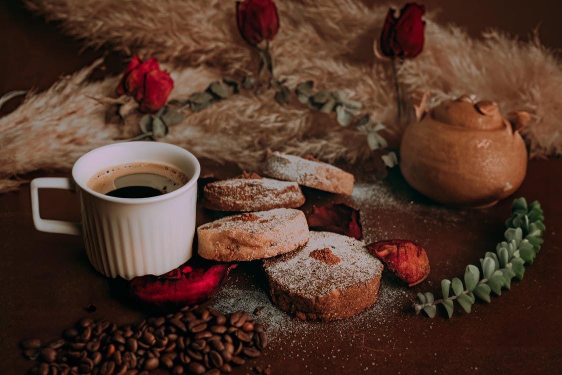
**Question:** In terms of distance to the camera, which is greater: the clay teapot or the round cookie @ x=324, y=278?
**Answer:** It would be the clay teapot.

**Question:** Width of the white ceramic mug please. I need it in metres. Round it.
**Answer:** About 0.08 m.

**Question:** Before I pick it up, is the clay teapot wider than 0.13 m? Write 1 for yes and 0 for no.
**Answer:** 0

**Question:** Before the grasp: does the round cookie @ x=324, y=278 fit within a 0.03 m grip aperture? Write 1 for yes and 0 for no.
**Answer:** 0

